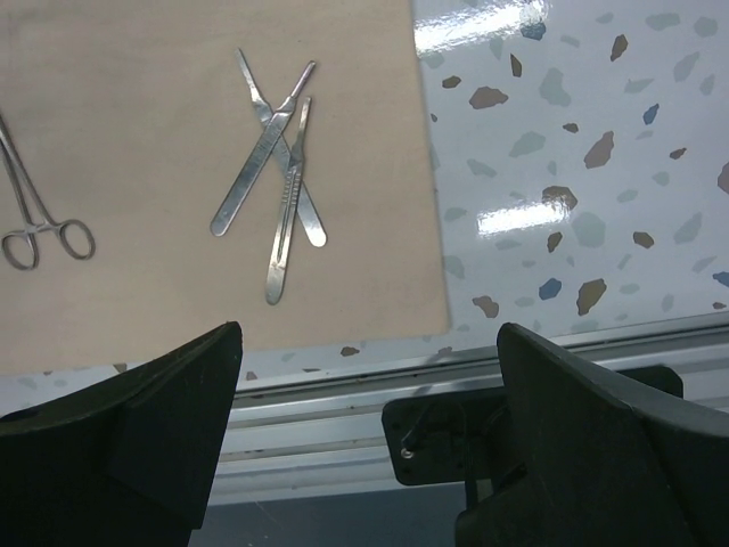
In the actual world, the spot at (562, 319) is how far from the spot at (66, 300)? Give it in centimeters. Tell me briefly.

Close to 35 centimeters.

distance from the spot at (190, 49) to the spot at (508, 162)? Give it in centimeters. Tell me briefly.

Looks like 20 centimeters.

distance camera the spot at (586, 254)
Give it in centimeters. Tell me briefly.

Estimated at 28 centimeters.

In this image, which is closer: the spot at (66, 300) or the spot at (190, 49)? Tell me briefly.

The spot at (190, 49) is the nearer one.

